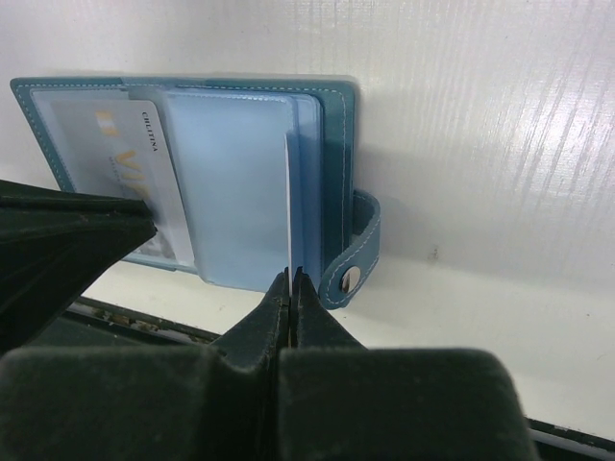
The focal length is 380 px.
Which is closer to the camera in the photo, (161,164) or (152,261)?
(161,164)

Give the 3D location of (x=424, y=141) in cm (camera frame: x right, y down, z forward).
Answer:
(4.1, -3.3, 13.6)

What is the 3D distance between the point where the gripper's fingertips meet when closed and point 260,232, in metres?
0.04

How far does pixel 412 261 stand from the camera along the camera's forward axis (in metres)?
0.16

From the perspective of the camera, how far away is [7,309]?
15.0cm

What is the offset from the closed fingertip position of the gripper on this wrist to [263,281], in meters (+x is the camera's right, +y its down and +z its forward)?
(-0.017, 0.005, 0.040)

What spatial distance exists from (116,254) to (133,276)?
61 millimetres

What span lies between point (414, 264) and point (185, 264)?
4.83 inches

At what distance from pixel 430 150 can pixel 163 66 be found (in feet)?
0.37

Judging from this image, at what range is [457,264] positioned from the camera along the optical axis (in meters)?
0.16

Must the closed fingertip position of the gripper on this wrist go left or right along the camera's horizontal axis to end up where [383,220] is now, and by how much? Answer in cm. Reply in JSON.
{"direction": "right", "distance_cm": 3.7}

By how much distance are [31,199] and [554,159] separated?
0.19 m

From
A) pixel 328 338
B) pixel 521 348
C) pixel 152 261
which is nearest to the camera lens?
pixel 328 338

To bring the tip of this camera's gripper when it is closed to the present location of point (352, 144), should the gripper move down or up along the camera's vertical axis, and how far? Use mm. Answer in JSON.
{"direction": "up", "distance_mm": 53}

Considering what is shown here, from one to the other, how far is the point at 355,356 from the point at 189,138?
145 mm

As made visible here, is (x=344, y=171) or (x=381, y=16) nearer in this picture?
(x=381, y=16)

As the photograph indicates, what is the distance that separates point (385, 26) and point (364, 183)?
0.06 meters

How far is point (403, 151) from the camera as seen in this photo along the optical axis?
0.460ft

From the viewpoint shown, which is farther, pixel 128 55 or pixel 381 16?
pixel 128 55

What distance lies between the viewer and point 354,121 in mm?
139

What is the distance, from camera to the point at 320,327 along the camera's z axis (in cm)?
9.3

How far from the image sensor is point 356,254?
0.446ft

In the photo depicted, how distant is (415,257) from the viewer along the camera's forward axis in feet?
0.53

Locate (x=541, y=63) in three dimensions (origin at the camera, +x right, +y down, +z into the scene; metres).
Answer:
(0.070, -0.051, 0.113)

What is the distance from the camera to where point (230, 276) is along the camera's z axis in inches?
7.69

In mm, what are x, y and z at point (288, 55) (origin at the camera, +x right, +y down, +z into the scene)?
(-8, -64, 136)

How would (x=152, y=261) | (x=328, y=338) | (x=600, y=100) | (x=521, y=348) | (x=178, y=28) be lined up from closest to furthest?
1. (x=328, y=338)
2. (x=600, y=100)
3. (x=178, y=28)
4. (x=521, y=348)
5. (x=152, y=261)
